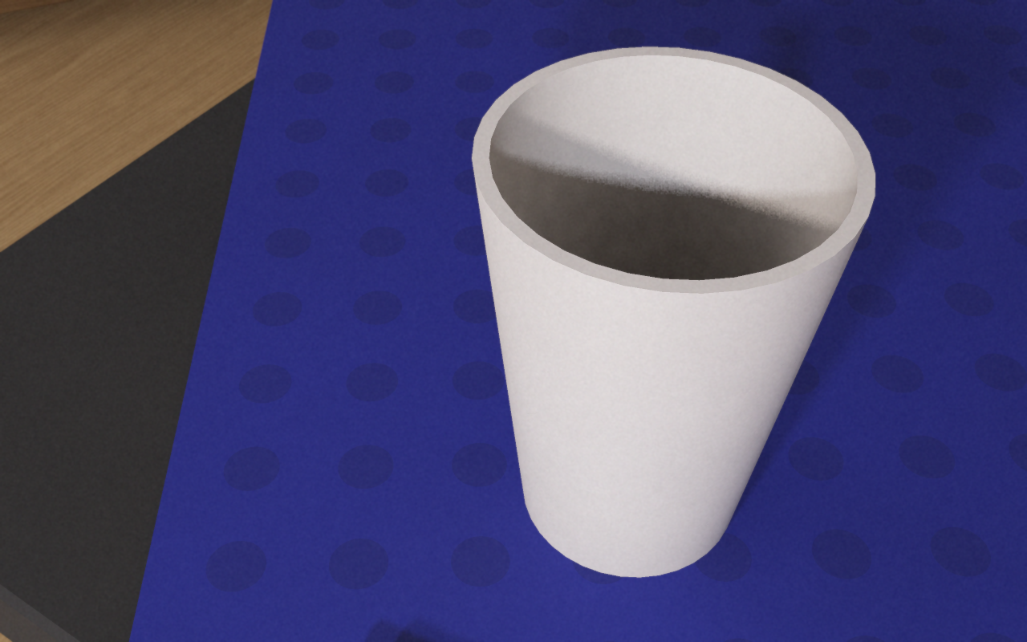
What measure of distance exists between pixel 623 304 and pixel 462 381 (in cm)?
11.6

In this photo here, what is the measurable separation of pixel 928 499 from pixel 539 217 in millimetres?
115

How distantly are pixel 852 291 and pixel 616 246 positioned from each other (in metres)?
0.096

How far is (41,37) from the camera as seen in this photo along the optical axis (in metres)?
1.697

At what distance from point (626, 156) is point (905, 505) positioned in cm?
10.6

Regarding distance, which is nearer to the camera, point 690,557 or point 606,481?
point 606,481

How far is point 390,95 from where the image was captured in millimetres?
383

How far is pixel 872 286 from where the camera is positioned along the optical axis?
32.1 cm

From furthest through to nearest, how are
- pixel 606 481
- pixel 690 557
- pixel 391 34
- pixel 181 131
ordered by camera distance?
pixel 391 34 → pixel 181 131 → pixel 690 557 → pixel 606 481

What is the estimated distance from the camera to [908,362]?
30.1 centimetres

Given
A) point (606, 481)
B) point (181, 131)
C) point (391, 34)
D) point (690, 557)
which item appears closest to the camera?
point (606, 481)

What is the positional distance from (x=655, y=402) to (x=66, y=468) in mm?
151

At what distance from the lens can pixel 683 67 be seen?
0.227m

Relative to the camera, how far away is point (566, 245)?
24.8cm

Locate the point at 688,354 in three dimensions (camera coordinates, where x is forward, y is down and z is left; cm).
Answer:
(19.1, 0.5, -2.9)

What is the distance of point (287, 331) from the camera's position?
1.005ft

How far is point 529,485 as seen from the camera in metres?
0.253

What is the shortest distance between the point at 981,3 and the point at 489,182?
0.305 meters

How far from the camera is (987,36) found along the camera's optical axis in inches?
16.24

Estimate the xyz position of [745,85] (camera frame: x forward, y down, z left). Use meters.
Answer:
(0.225, -0.045, -0.045)

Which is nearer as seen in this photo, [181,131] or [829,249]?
[829,249]

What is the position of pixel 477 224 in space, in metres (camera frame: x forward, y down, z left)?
(0.337, -0.028, 0.010)

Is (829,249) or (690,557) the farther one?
(690,557)
